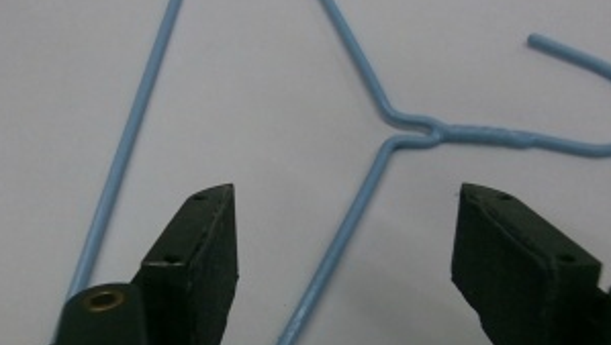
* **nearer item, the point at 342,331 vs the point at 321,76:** point at 342,331
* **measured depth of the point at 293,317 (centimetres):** 13.4
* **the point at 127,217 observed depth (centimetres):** 15.4
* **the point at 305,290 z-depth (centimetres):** 13.9
